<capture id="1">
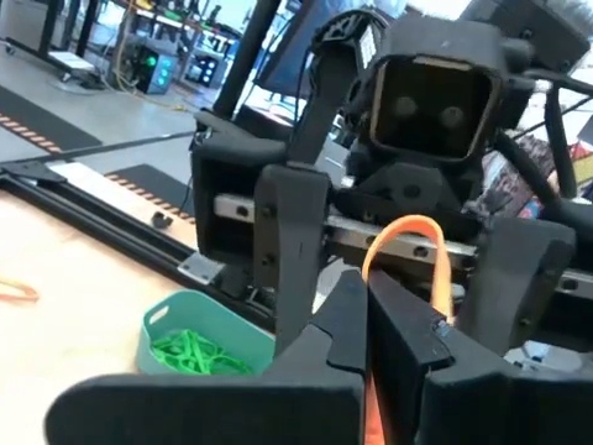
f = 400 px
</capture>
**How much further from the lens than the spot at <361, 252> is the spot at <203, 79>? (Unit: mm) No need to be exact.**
Approx. 4606 mm

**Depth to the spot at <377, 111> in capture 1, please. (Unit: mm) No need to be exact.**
Approx. 163 mm

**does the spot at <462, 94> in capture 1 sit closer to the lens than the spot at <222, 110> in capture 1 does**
Yep

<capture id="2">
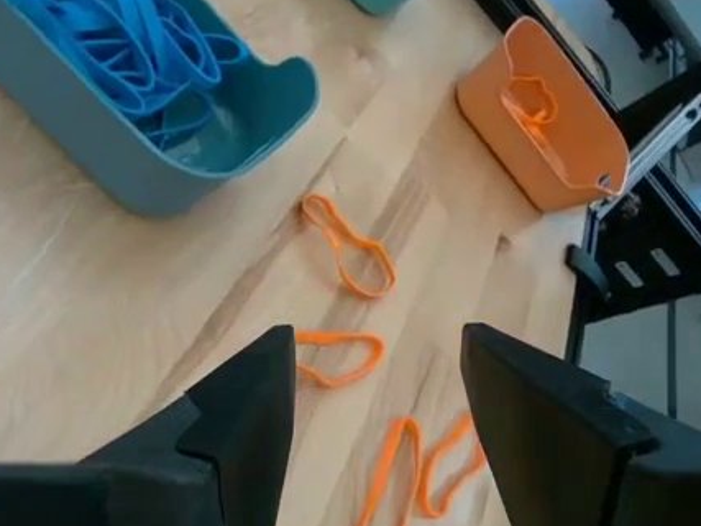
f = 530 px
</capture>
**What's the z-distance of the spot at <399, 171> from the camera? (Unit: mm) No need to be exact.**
Approx. 363 mm

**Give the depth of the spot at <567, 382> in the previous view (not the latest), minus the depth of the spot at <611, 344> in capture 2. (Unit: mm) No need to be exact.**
-2175 mm

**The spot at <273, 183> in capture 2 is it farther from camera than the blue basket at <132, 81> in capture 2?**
Yep

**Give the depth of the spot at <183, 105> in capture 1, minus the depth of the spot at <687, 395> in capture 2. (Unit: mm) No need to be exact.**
2326 mm

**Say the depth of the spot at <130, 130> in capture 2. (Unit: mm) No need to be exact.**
Approx. 179 mm

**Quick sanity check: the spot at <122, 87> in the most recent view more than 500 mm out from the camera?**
Nope

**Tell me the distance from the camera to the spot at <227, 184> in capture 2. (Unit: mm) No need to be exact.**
Approx. 270 mm

